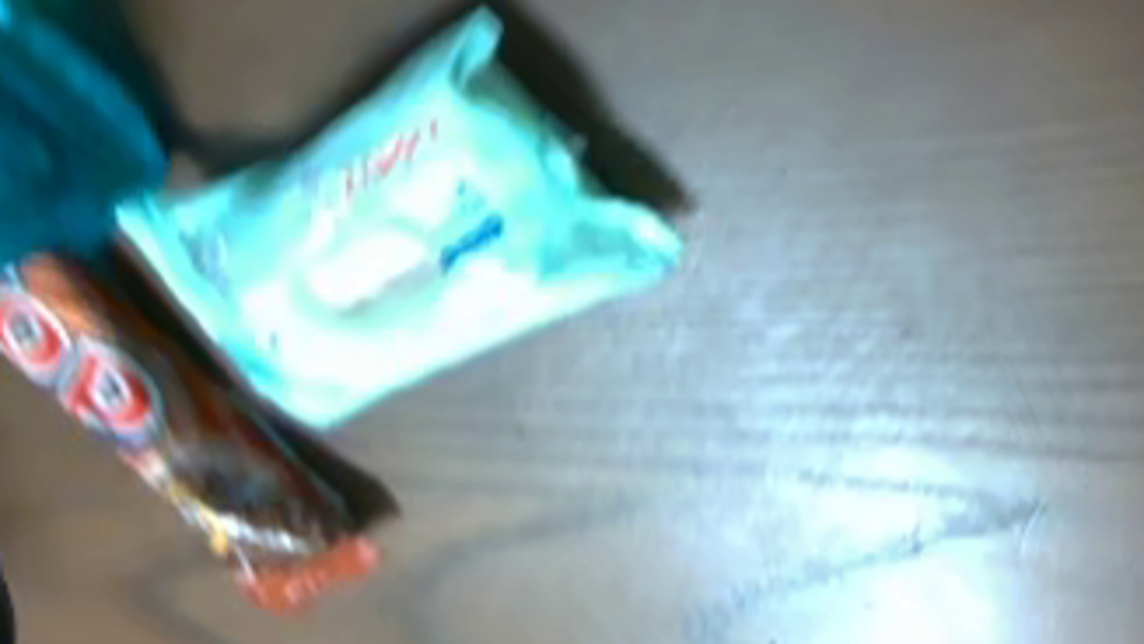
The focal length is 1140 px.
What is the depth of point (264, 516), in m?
0.330
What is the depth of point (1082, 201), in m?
0.261
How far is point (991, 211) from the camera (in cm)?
26.7
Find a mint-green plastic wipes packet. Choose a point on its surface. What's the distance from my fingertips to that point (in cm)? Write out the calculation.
Where the fingertips would meet: at (550, 587), depth ≈ 9.5 cm
Mint-green plastic wipes packet: at (390, 250), depth ≈ 27.5 cm
Ahead = object depth − fingertip depth = 27.5 − 9.5 = 18.0 cm
Right of the fingertips ≈ -3.9 cm
Down from the fingertips ≈ -1.5 cm
Total distance = √(ahead² + right² + down²) = √(18.0² + (-3.9)² + (-1.5)²) = 18.5 cm
